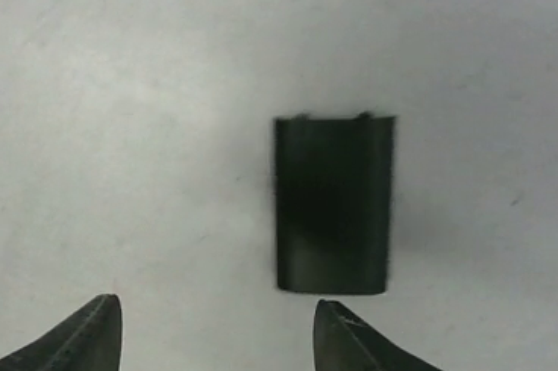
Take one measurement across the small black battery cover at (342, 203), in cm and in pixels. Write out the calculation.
True span ~ 3.9 cm
Edge pixels: (275, 203), (390, 203)
Span in pixels = 390 - 275 = 115 px
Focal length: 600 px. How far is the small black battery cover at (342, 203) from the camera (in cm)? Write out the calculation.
Depth = focal length * true span / span in pixels = 600 * 3.9 / 115 = 20.3 cm
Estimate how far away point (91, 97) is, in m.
0.206
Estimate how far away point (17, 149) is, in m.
0.218
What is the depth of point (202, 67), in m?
0.196
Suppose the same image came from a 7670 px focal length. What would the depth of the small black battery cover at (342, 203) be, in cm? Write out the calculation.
Depth = focal length * true span / span in pixels = 7670 * 3.9 / 115 = 260.1 cm
